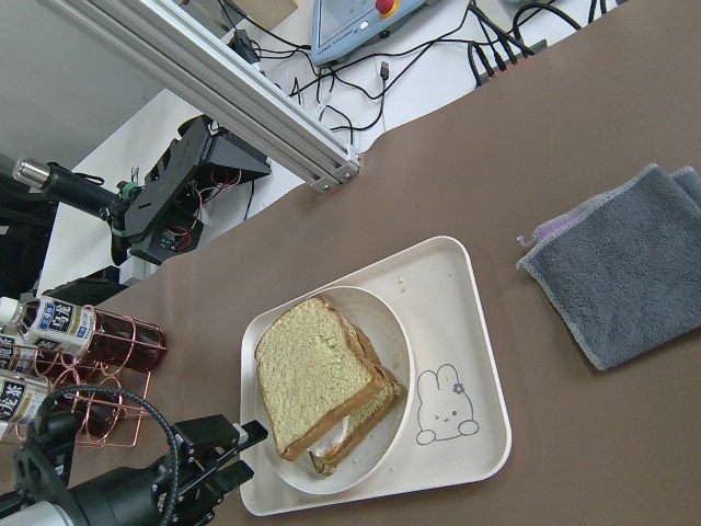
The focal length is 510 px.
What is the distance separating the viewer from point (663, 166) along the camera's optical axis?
397mm

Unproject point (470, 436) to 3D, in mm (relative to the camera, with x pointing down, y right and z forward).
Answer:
(145, 98, 418)

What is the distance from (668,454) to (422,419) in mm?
189

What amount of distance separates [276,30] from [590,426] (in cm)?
99.9

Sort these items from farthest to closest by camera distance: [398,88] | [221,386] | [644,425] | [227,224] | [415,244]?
[227,224] → [398,88] → [221,386] → [415,244] → [644,425]

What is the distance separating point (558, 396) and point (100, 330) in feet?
1.83

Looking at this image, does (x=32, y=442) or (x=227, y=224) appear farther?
(x=227, y=224)

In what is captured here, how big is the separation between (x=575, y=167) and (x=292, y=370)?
32.1 cm

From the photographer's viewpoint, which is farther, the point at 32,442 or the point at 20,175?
the point at 20,175

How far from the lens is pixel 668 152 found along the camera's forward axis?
0.40m

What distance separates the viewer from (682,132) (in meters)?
0.40

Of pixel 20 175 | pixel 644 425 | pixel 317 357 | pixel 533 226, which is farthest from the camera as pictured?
pixel 20 175

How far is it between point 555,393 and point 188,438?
0.957ft

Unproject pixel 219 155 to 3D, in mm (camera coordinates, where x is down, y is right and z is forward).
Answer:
(-175, -218, 835)

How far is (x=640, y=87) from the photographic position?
430mm

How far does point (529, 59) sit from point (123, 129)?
119.4 cm

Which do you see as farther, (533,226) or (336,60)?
(336,60)

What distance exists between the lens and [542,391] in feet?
1.30

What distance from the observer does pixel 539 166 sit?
0.47 meters

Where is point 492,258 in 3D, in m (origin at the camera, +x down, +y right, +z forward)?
(-0.003, 0.128, 0.463)

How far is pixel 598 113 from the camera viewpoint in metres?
0.45

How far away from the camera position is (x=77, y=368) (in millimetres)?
707

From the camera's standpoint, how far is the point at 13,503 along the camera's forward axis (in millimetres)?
374
